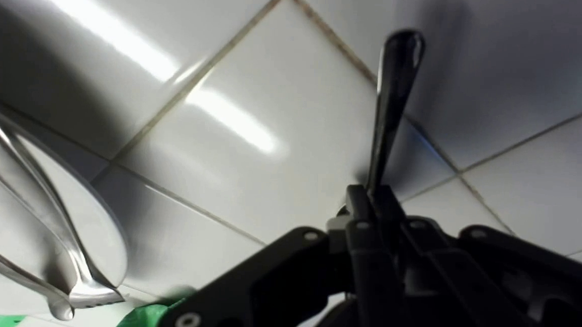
Operator: Range to the silver fork near <81, 267>? Measure in cm. Roughly is fine. Don't use digits.
Robot: Eighteen centimetres.
Operator: Distance of the point at <37, 264> from the lens? Measure in cm. Roughly is fine. Don't use digits.
Robot: Nineteen centimetres.
Operator: Is the point at <253, 42> nearer to the camera than the point at <256, 136>, or the other way round?
Robot: The point at <253, 42>.
